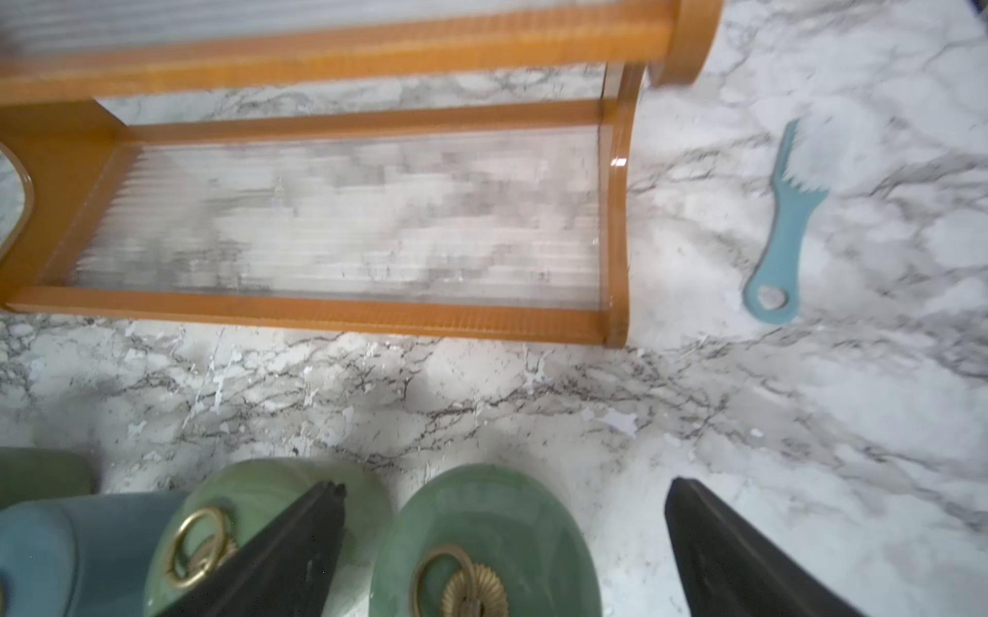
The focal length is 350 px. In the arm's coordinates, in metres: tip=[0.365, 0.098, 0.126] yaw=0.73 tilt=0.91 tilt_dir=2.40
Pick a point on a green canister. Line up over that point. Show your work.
Green canister: pixel (484, 539)
Going straight down, the gripper lands at: (520, 501)
Error right in the picture ≈ -0.012 m
Error up in the picture ≈ -0.011 m
Picture right, in the arm's axes = (cos(yaw), sin(yaw)) = (cos(0.73), sin(0.73)) = (0.745, 0.667)
Picture up, in the arm's axes = (-sin(yaw), cos(yaw)) = (-0.667, 0.745)
Move = error right × picture right + error up × picture up = -0.012 × (0.745, 0.667) + (-0.011) × (-0.667, 0.745) = (-0.002, -0.016) m
New position = tip + move = (0.365, 0.098) + (-0.002, -0.016) = (0.363, 0.082) m
Length of the move = √((-0.002)² + (-0.016)²) = 0.016 m
Lined up before moving (within 0.02 m)? 0.016 < 0.02, so yes
